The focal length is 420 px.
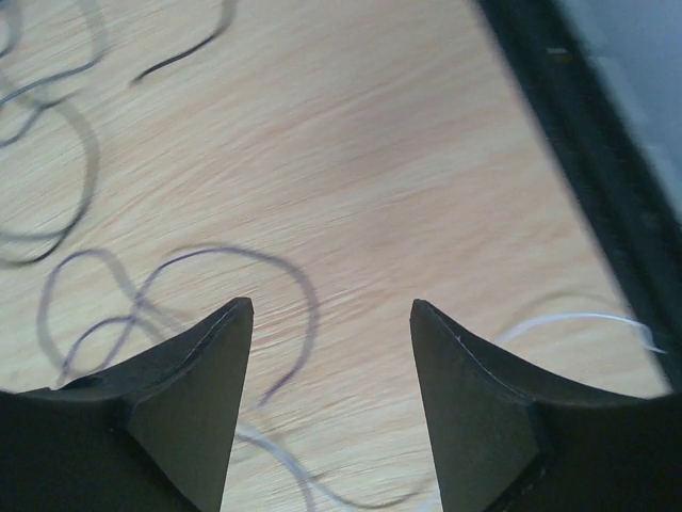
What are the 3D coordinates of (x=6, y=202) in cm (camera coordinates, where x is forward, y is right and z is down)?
(32.6, -26.6, -4.5)

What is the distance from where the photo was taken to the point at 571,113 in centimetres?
27.0

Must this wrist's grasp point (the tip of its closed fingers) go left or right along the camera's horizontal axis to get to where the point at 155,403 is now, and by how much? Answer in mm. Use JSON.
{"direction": "left", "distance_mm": 26}

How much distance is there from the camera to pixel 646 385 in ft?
0.761

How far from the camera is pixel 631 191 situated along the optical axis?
0.266m

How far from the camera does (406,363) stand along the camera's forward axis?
259 mm

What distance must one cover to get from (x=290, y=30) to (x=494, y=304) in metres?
0.230

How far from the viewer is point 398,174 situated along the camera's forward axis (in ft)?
0.882

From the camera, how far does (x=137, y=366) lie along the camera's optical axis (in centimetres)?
8.3

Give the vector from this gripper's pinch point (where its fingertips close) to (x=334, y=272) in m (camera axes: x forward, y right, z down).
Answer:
(0.123, -0.001, -0.009)

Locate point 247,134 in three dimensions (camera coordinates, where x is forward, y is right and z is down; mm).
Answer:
(291, -67, -86)

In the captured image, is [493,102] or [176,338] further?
[493,102]

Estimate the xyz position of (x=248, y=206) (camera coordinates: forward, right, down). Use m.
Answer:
(0.287, -0.065, -0.036)

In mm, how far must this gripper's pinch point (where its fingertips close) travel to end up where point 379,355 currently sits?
124

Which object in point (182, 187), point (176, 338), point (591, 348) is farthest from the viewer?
point (182, 187)

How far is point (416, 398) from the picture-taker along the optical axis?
0.256 meters

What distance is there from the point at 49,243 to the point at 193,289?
5.00 inches

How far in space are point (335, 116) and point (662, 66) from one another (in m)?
0.196

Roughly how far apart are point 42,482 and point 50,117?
363 mm

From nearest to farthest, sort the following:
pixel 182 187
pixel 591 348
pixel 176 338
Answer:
pixel 176 338
pixel 591 348
pixel 182 187

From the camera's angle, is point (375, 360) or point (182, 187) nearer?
point (375, 360)

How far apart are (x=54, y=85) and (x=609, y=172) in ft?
1.342

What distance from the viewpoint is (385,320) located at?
263 millimetres

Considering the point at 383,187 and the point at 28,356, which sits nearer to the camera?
the point at 383,187

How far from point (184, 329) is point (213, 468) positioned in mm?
199

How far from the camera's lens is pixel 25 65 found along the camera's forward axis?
13.08 inches

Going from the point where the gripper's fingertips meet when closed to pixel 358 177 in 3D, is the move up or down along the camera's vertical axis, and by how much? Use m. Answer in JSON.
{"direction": "up", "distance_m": 0.071}
